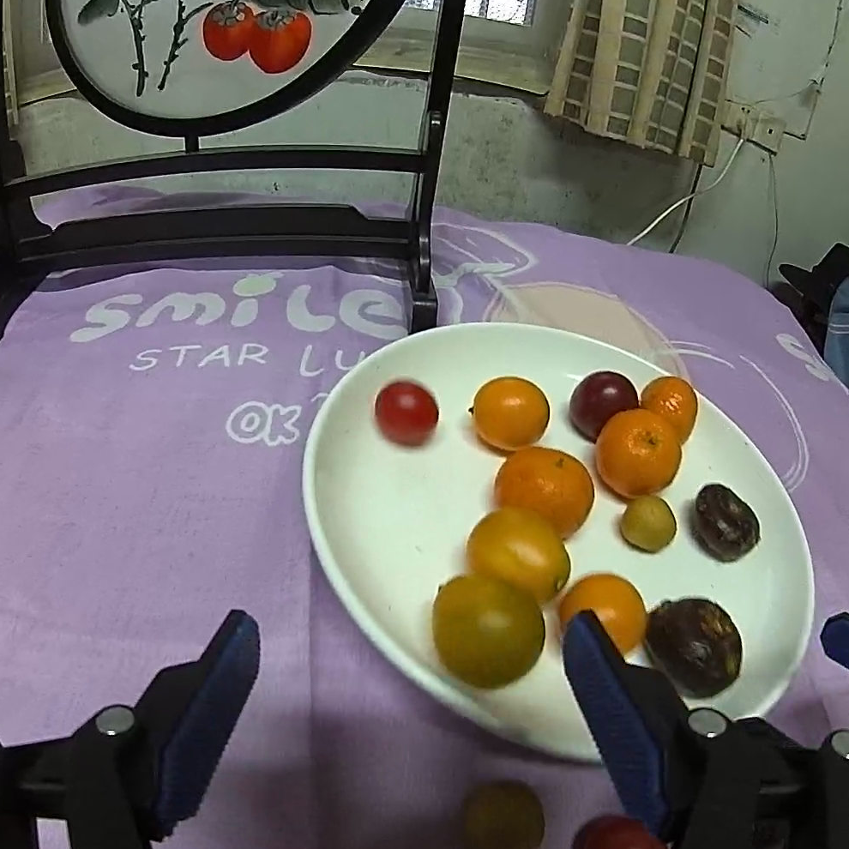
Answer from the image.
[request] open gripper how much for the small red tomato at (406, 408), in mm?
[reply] 30 mm
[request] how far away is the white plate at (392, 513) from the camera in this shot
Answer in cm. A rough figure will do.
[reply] 23 cm
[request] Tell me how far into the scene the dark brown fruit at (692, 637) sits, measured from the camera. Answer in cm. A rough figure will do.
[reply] 18 cm
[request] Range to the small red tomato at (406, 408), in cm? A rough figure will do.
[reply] 25 cm
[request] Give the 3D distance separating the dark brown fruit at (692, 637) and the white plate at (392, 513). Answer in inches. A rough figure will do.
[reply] 5 in
